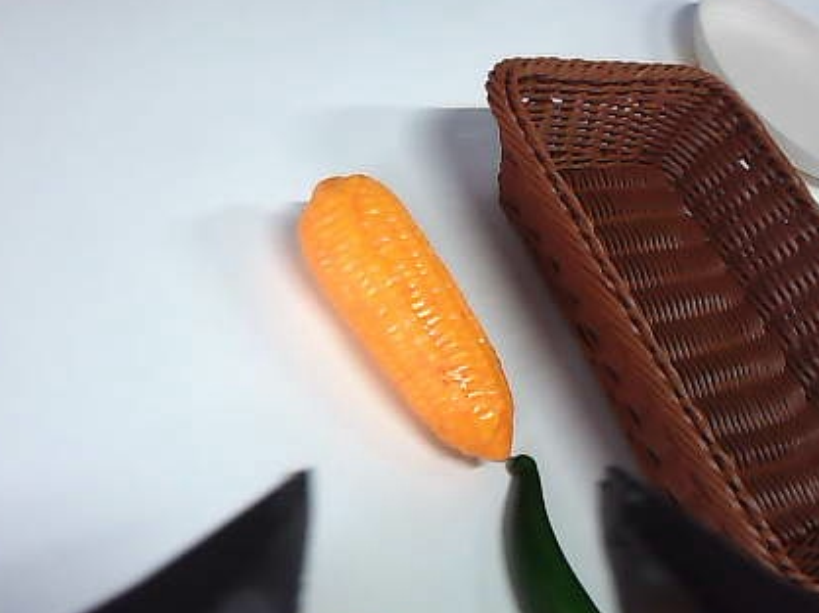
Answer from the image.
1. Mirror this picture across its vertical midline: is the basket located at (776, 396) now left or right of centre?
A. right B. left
B
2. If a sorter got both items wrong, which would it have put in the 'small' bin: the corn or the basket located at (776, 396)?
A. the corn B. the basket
B
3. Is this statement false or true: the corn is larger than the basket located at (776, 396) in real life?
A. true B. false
B
